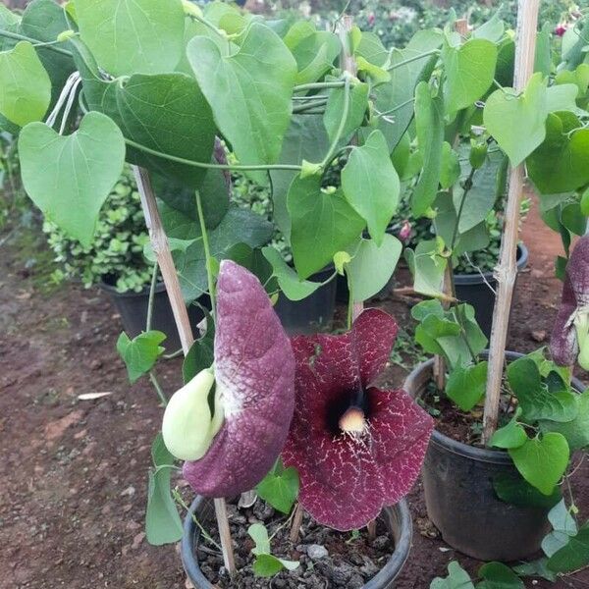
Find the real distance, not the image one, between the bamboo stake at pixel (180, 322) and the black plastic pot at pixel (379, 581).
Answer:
roughly 289 millimetres
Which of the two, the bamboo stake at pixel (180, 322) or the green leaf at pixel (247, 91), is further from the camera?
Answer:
the bamboo stake
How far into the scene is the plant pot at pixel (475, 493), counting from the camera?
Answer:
roughly 1103 millimetres
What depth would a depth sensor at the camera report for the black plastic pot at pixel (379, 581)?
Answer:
roughly 835 millimetres
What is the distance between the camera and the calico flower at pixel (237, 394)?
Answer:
roughly 632 millimetres
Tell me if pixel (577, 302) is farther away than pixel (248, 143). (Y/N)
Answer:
Y
